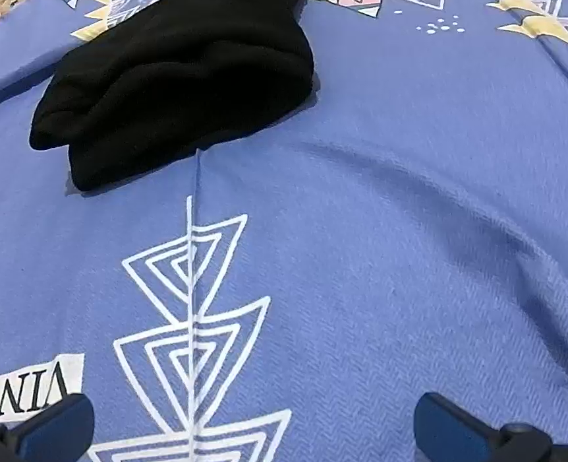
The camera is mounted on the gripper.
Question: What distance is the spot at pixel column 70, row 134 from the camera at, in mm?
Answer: 262 millimeters, roughly.

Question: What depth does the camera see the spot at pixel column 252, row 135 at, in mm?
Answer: I'd say 255 millimeters.

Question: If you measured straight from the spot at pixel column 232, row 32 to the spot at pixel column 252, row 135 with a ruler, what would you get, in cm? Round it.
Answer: ~6 centimeters

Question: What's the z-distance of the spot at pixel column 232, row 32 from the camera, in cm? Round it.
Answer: 24 centimeters from the camera.

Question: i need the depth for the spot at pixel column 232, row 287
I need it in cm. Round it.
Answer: The depth is 21 centimeters.

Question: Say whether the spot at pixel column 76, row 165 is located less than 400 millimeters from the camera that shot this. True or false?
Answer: True.

